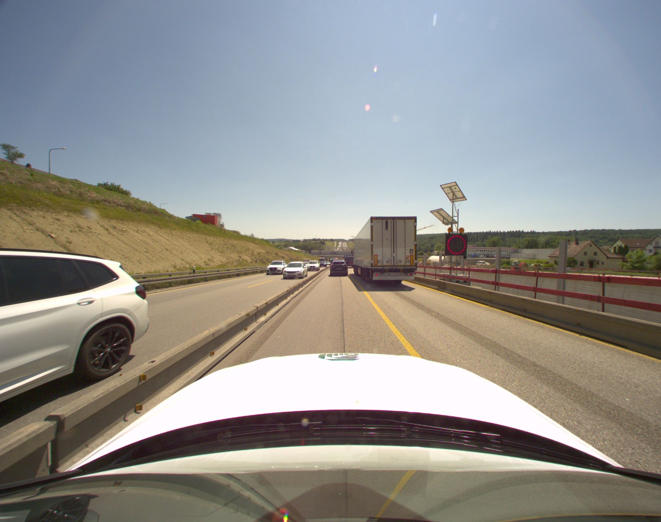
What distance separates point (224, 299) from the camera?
1007 cm

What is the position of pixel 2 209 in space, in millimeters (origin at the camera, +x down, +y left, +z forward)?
(-2959, 19822, 14724)

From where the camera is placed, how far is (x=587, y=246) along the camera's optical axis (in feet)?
224

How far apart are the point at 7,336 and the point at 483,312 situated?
29.3ft

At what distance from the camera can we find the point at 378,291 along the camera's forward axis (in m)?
12.3

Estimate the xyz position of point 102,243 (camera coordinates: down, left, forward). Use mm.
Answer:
(-1200, 17250, 18356)

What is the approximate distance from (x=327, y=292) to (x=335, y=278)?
30.0ft

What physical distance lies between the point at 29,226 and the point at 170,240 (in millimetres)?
12906

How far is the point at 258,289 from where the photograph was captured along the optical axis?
1381 centimetres

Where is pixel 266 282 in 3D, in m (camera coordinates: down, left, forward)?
(1.66, 5.07, 18.32)

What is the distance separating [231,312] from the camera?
741 cm

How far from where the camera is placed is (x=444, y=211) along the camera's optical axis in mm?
16639

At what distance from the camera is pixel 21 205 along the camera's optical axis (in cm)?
1617

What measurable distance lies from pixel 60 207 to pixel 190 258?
1005 centimetres

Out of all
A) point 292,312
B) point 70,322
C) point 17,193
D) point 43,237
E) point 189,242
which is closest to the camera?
point 70,322

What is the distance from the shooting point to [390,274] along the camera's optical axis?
1379 cm

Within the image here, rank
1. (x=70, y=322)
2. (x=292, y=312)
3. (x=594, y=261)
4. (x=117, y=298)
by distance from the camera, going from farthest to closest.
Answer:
1. (x=594, y=261)
2. (x=292, y=312)
3. (x=117, y=298)
4. (x=70, y=322)

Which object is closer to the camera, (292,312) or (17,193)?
(292,312)

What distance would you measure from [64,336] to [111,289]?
0.84 metres

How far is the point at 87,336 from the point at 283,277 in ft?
65.5

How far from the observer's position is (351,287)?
46.8ft

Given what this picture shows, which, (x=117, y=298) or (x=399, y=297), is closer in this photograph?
(x=117, y=298)
